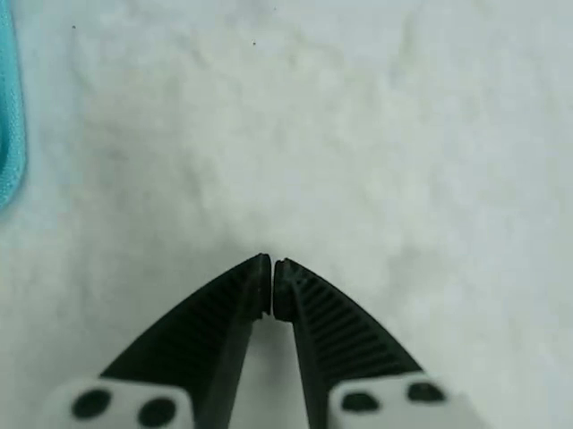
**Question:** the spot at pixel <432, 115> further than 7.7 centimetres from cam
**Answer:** yes

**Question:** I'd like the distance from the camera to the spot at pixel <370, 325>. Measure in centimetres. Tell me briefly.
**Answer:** It's 10.2 centimetres away.

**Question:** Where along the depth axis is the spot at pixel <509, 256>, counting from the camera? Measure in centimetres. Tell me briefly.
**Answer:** Approximately 12.9 centimetres.

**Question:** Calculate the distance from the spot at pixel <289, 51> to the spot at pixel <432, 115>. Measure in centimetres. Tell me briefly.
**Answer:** approx 5.6 centimetres

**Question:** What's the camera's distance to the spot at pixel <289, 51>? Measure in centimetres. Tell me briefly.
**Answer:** Somewhere near 14.7 centimetres.

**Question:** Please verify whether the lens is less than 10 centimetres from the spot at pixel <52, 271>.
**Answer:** no

